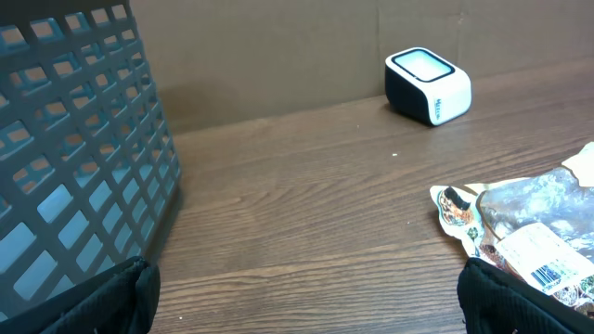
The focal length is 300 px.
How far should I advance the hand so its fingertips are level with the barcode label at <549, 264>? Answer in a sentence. Depth-wise, along the approach, the barcode label at <549, 264> lies in front of the fingers by 0.09 metres.
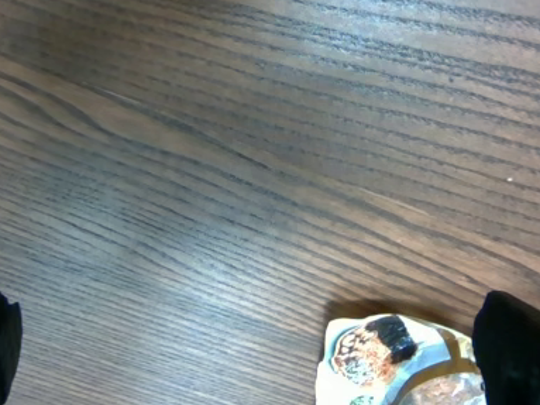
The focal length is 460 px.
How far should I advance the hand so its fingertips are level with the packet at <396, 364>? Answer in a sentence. Depth-wise, along the approach, the packet at <396, 364> lies in front of the fingers by 0.06 metres.
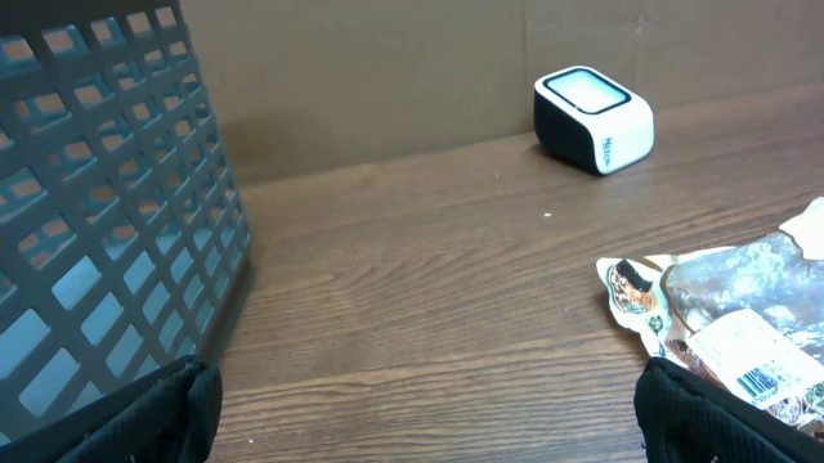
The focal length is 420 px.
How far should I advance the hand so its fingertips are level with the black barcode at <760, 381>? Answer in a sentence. Depth-wise, along the approach, the black barcode at <760, 381> lies in front of the fingers by 0.09 metres.
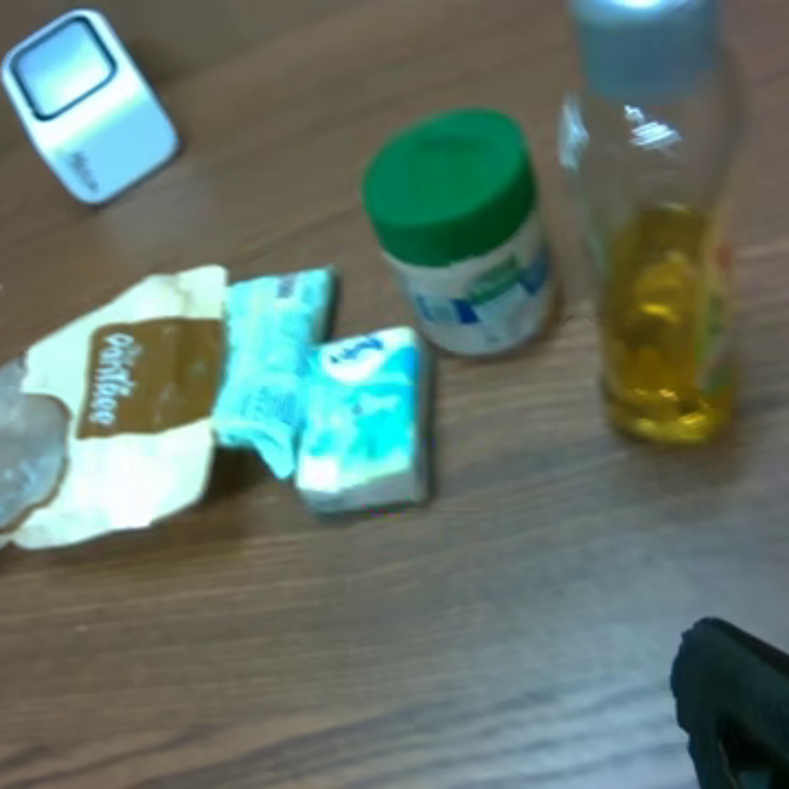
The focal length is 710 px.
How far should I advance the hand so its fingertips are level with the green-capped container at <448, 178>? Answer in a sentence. Depth-wise, along the approach, the green-capped container at <448, 178> lies in front of the fingers by 0.20 metres.
